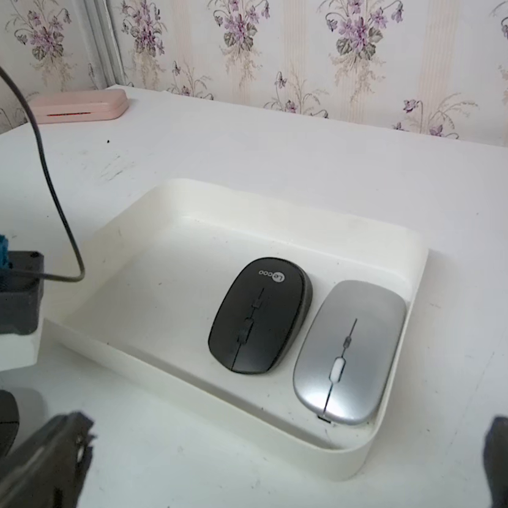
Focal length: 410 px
**Question:** For an observer opposite the camera and looking at it, does the slim dark mouse at (262, 314) appear to the left of the silver mouse at (351, 341)?
**Answer:** No

**Question:** If the silver mouse at (351, 341) stays put and the slim dark mouse at (262, 314) is nudged so they separate, which way is the slim dark mouse at (262, 314) nudged, left or right, as the camera sees it?
**Answer:** Left

